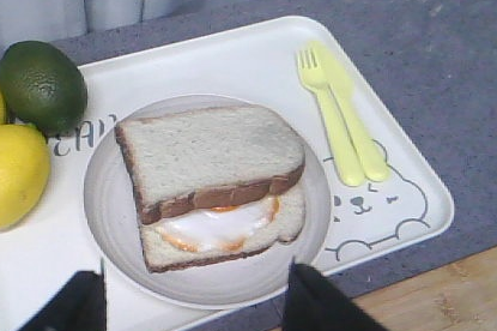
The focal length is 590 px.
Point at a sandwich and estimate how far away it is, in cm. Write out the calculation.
Location: (213, 170)
Endpoints: (133, 197), (302, 170)
Apparent size = √((302 − 133)² + (197 − 170)²) = 171 px
Real size ≈ 13.0 cm
Depth = focal length × real size ÷ apparent size = 590 × 13.0 ÷ 171 = 44.9 cm
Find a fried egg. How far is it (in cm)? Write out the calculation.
Location: (224, 227)
Endpoints: (166, 240), (274, 219)
Apparent size = √((274 − 166)² + (240 − 219)²) = 110 px
Real size ≈ 8.7 cm
Depth = focal length × real size ÷ apparent size = 590 × 8.7 ÷ 110 = 46.7 cm
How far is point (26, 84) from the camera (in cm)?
46.0
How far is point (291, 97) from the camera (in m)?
0.55
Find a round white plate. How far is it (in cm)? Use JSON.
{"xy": [246, 281], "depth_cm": 44.4}
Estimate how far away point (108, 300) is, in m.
0.43
